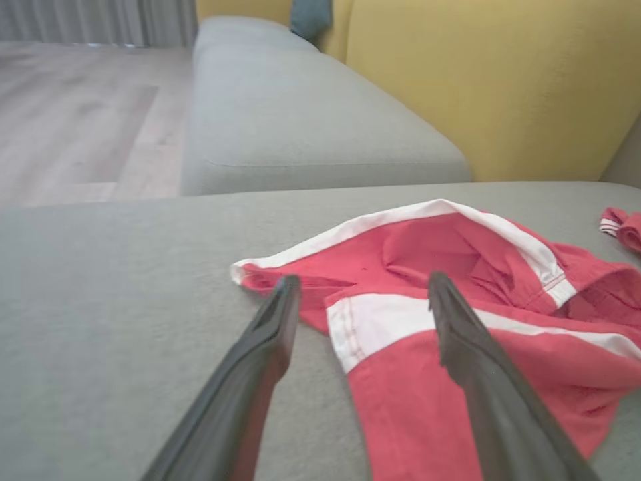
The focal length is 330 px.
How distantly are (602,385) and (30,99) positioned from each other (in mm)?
2355

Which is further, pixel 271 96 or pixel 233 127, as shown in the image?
pixel 271 96

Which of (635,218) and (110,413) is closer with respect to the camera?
(110,413)

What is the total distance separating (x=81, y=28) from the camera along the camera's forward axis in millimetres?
2929

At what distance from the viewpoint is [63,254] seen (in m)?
0.297

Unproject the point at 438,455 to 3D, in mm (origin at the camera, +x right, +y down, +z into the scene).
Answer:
(56, 104, 145)

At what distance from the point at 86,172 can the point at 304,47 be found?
40.88 inches

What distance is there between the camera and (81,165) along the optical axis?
1219 millimetres

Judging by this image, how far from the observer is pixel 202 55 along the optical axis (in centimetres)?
126.5

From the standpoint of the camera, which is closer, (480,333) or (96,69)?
(480,333)

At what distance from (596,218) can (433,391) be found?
15.96 inches

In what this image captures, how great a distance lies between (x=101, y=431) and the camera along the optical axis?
0.179 m

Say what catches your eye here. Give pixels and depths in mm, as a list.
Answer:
- crumpled red garment (416, 246): 270 mm
- grey cushion (68, 301): 252 mm

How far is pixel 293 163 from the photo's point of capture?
1.860 feet

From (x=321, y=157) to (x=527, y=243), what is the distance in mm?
416

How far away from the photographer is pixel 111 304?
24.9 centimetres

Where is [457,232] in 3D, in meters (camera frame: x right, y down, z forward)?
(0.112, -0.007, 0.256)

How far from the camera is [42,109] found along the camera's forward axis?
1620 mm
